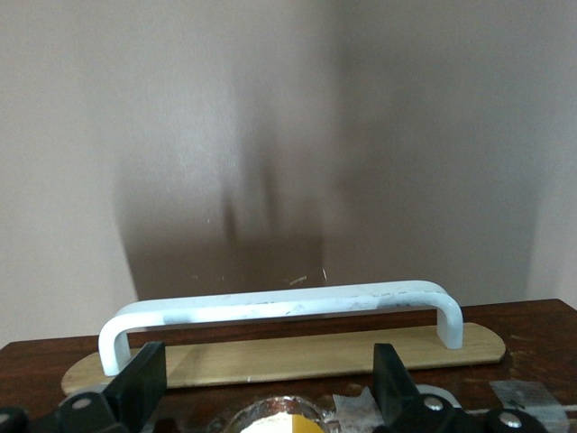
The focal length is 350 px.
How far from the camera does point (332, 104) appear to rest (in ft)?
0.875

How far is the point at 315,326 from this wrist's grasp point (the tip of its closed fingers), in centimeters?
4.2

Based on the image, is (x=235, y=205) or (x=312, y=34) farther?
(x=235, y=205)

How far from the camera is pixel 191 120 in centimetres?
26.9

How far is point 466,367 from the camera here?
0.165 metres

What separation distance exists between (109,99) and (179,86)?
0.055m

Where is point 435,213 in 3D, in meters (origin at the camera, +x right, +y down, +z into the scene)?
(0.122, -0.006, 0.295)

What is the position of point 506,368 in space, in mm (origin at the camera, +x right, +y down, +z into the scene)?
(103, 71, 165)

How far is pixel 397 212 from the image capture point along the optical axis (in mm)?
294

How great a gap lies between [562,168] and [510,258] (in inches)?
3.34

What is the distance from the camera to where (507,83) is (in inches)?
10.38

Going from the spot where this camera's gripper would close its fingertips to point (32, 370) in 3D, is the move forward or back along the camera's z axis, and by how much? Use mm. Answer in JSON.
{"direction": "forward", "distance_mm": 22}

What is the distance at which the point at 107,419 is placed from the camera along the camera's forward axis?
3.91 inches

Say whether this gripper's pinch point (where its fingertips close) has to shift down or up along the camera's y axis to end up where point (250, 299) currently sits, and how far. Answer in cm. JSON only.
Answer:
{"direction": "up", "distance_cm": 2.7}

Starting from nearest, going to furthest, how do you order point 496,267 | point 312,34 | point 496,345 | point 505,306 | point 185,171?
point 496,345, point 505,306, point 312,34, point 185,171, point 496,267

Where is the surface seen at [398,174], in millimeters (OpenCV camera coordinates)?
(88, -37, 284)

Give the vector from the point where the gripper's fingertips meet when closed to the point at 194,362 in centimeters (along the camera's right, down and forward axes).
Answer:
(-3.7, 0.7, 0.5)

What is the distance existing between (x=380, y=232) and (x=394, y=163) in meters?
0.059

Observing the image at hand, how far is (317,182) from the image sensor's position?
0.937 ft

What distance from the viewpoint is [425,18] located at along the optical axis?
24.9 centimetres

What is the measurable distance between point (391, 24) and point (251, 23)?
0.331ft

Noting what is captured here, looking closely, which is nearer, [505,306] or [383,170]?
[505,306]

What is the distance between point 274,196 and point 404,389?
197mm

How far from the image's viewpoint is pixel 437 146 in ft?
0.911

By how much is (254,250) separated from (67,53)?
0.673ft

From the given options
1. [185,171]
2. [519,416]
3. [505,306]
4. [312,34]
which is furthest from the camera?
[185,171]

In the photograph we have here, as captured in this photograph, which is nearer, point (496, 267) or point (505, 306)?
point (505, 306)
